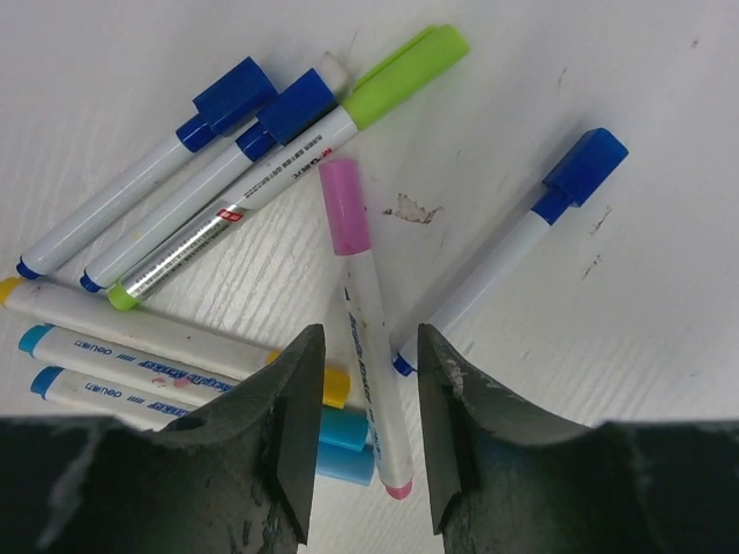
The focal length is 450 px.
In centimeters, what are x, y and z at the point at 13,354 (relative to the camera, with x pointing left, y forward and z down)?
(12.8, 15.7, 2.8)

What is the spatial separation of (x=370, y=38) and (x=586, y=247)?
0.332 feet

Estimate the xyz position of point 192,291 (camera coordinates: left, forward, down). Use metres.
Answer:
(0.064, 0.156, 0.005)

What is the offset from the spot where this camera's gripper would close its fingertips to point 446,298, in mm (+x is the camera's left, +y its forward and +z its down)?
(-27, 10, -11)

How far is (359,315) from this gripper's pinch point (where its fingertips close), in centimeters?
0.7

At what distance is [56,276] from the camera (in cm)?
15.2

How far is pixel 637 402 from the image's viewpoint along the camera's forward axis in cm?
16.9

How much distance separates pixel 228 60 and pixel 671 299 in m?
0.174

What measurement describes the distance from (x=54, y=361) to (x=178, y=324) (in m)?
0.041

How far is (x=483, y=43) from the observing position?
14.4 centimetres

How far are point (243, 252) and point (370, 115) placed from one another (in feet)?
0.203

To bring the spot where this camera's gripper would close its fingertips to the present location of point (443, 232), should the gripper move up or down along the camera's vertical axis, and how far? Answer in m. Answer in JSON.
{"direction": "up", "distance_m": 0.034}

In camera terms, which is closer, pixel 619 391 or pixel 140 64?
pixel 140 64

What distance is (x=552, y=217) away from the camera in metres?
0.147

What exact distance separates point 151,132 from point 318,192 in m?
0.057

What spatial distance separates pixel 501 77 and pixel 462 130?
0.021 metres

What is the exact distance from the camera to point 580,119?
0.149 metres

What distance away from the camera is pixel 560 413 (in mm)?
169

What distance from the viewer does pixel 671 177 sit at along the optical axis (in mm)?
154

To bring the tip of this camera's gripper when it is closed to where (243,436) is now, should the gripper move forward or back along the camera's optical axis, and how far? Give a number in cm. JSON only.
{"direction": "back", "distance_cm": 8.5}

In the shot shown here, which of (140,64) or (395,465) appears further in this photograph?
(395,465)

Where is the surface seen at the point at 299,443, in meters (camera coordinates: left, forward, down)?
(0.016, 0.096, 0.036)

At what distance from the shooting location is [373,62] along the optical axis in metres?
0.144

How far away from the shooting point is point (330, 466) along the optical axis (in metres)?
0.162
